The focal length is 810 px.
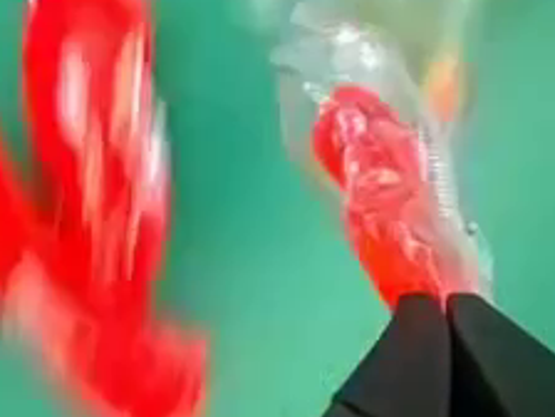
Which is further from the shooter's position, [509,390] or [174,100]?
[174,100]

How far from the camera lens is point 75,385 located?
20.4 centimetres

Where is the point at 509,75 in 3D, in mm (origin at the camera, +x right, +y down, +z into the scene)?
(66, -37, 220)

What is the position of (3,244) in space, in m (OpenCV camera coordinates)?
(-0.064, 0.009, 0.198)

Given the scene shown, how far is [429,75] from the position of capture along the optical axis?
21.2cm

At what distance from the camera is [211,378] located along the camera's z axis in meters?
0.220

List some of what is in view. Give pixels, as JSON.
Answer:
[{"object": "clear crinkled wrapper", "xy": [372, 174]}]

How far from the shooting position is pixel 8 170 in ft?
0.662

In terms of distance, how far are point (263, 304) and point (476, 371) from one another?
143 mm

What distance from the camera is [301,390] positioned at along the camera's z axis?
22.4cm

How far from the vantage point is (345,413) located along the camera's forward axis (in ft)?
0.231

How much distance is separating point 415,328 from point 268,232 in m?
0.128

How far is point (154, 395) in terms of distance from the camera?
0.207 meters

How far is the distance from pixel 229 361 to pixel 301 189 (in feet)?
0.165

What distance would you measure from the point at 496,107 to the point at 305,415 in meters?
0.102

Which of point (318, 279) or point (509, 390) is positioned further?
point (318, 279)

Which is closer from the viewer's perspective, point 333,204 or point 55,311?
point 55,311

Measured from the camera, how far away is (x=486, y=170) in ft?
0.731
